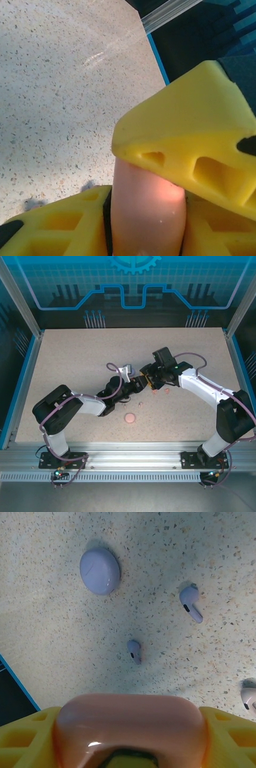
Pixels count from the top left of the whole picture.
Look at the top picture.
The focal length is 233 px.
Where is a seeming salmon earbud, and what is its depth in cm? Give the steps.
Pixel: (147, 202)
Endpoints: (111, 206), (185, 206)
Apparent size = 185 − 111 = 74 px
Physical size ≈ 2.1 cm
Distance from the camera = focal length × physical size / apparent size = 233 × 2.1 / 74 = 6.6 cm
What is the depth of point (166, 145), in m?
0.054
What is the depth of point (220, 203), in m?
0.057
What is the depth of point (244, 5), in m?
0.608
